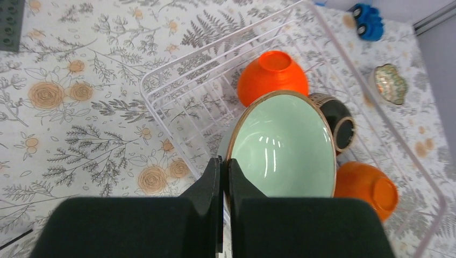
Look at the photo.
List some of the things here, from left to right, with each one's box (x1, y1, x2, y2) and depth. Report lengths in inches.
1. white wire dish rack: [141, 1, 446, 257]; 15.0 in
2. orange bowl: [237, 51, 309, 106]; 12.4 in
3. black patterned cup: [309, 93, 355, 155]; 12.8 in
4. orange bowl: [334, 161, 398, 222]; 14.6 in
5. blue toy: [350, 3, 384, 41]; 21.3 in
6. small patterned bowl: [369, 63, 408, 105]; 21.2 in

